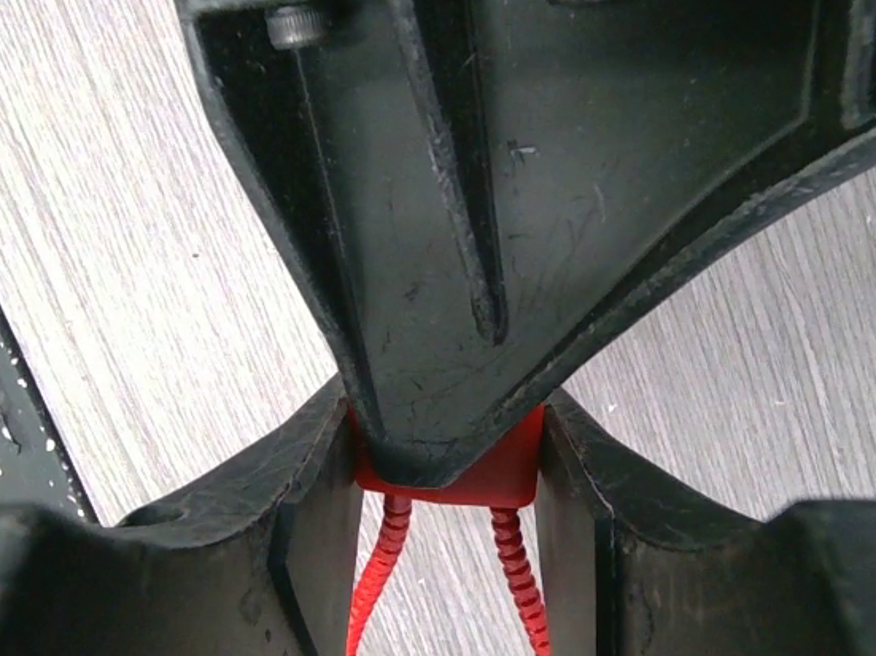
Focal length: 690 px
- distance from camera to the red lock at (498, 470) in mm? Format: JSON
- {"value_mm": 119}
